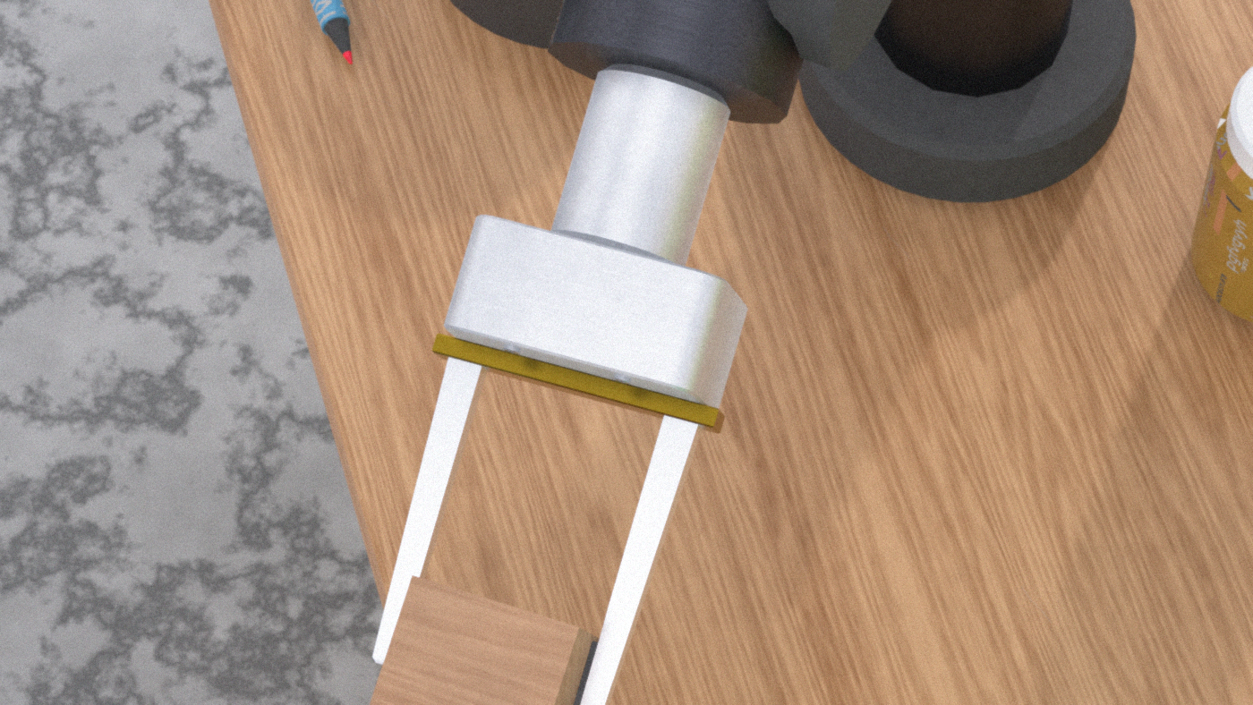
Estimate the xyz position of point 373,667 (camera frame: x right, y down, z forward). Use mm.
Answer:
(-134, 167, 2135)

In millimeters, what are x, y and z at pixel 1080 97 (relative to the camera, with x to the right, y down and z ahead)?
(168, -94, 1495)

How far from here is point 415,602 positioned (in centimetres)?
115.5

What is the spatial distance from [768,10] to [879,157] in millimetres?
336

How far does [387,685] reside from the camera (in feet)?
3.78

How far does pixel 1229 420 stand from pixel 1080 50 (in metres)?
0.15

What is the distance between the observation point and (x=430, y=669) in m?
1.15

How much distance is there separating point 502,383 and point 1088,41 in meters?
0.26

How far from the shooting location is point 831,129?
4.960ft

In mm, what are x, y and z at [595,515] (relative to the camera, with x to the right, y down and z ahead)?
(-11, 58, 1435)

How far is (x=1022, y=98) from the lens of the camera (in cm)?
149.4

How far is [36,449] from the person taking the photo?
220.5cm

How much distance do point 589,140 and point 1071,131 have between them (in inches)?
14.01

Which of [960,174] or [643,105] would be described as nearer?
[643,105]

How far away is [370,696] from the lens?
2125 mm

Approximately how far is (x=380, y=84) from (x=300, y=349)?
28.27 inches

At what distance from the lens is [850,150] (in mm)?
1509

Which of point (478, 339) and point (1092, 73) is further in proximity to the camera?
point (1092, 73)

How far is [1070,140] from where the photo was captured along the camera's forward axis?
1492 millimetres

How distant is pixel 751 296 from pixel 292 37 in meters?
0.21
